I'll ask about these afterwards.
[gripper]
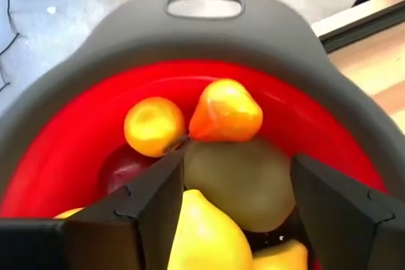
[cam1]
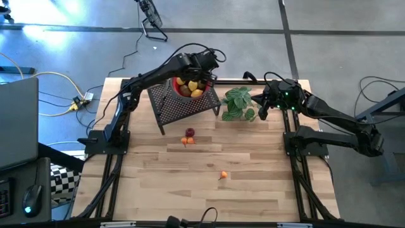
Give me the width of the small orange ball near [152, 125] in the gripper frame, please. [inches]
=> 1.2
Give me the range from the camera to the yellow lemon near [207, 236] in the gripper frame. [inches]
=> 4.6
